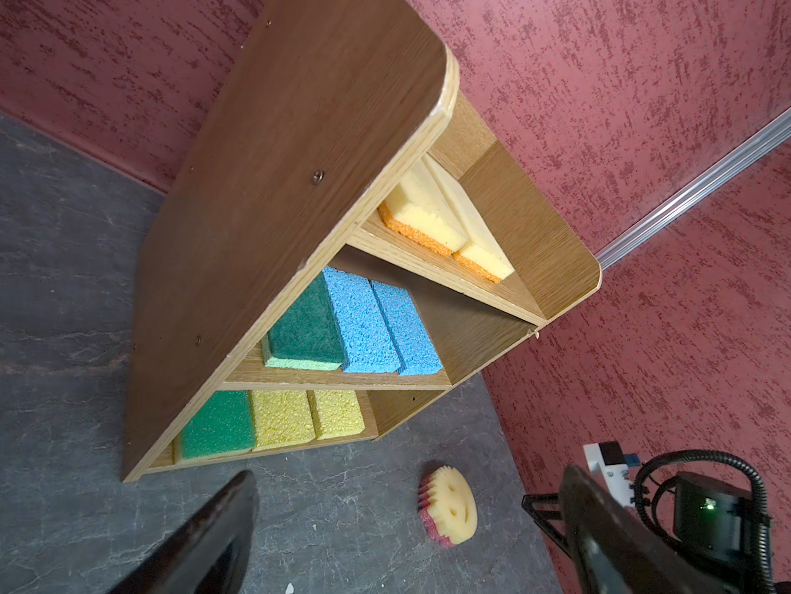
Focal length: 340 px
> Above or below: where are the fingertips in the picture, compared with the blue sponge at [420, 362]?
In the picture, the fingertips are below the blue sponge at [420, 362].
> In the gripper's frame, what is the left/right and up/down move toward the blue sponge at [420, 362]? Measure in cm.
Shift 1.9cm right and 16.3cm down.
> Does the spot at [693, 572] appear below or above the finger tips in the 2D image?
The spot at [693, 572] appears below the finger tips in the 2D image.
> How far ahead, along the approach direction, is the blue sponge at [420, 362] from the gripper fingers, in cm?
Estimated 26.9cm.
